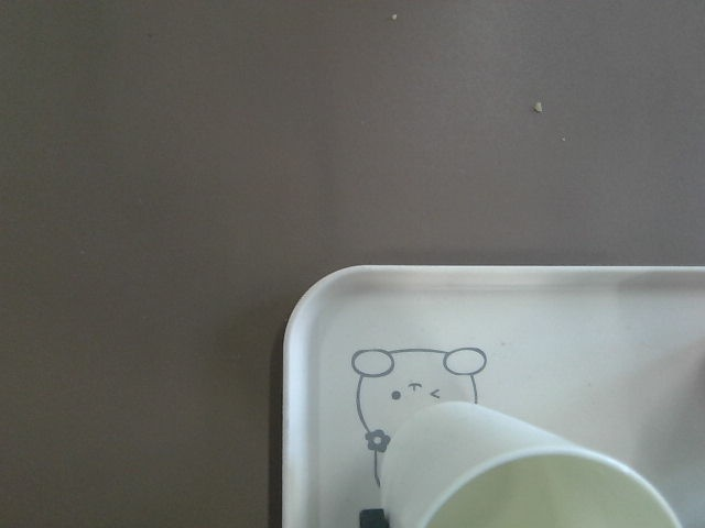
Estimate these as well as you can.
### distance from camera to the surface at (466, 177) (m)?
0.237 meters

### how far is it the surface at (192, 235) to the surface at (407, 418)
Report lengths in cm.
12.3 centimeters

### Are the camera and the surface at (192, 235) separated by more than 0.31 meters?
no

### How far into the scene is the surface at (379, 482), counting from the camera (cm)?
22.0 centimeters

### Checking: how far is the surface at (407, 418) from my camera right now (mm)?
223 millimeters

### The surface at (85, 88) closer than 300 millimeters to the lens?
yes

